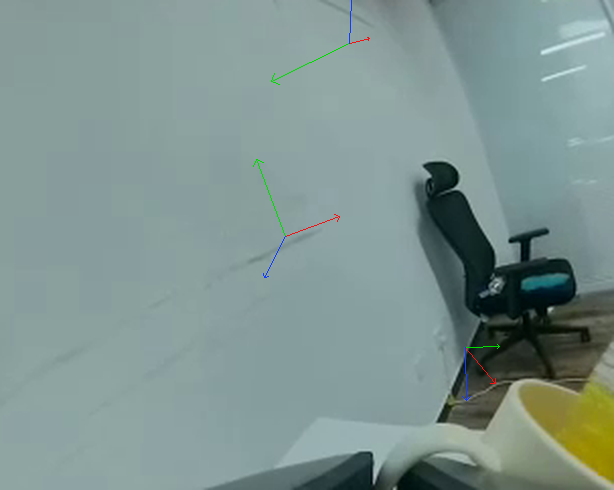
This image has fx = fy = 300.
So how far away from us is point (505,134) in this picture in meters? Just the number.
1.84
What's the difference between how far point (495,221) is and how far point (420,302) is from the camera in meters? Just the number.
0.62
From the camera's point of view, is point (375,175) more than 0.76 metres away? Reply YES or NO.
YES
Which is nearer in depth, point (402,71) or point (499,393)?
point (499,393)
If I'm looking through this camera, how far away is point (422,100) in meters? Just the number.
2.04
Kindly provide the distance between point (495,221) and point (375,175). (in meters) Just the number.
1.21
